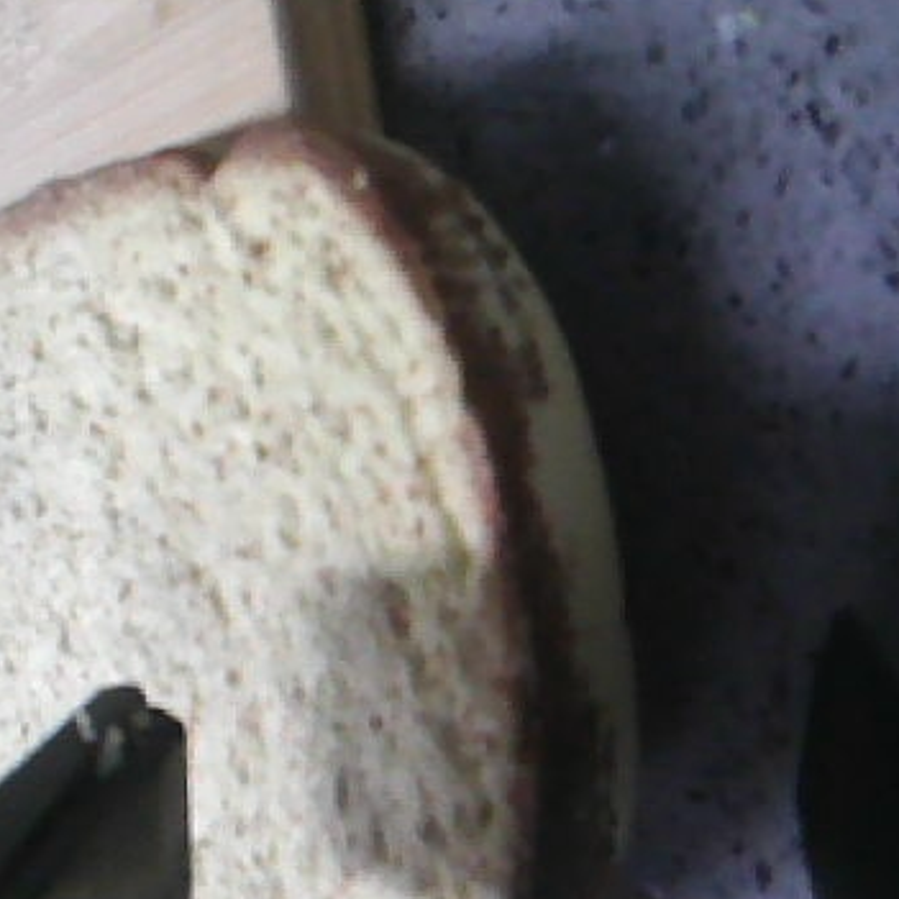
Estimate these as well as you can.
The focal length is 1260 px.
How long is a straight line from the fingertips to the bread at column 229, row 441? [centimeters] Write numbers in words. Five centimetres.
